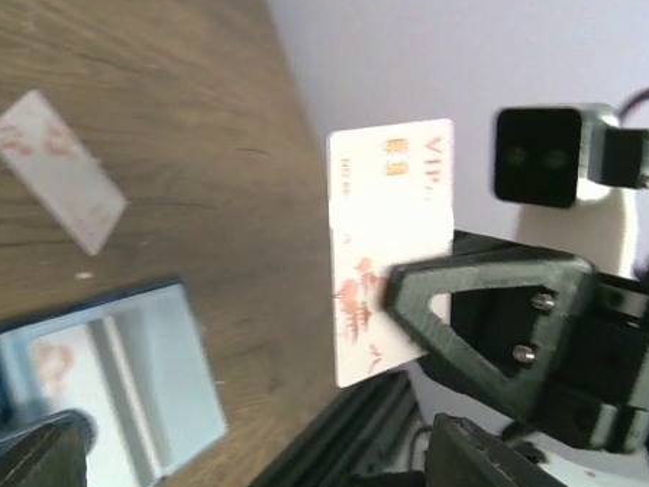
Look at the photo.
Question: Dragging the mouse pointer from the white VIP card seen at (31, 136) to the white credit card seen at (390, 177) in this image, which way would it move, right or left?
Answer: right

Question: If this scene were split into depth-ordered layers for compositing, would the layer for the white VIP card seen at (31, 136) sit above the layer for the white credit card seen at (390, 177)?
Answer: no

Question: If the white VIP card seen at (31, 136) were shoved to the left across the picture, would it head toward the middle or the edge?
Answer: the edge

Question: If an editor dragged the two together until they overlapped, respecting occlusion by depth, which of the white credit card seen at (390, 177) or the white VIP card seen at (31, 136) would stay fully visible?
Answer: the white credit card

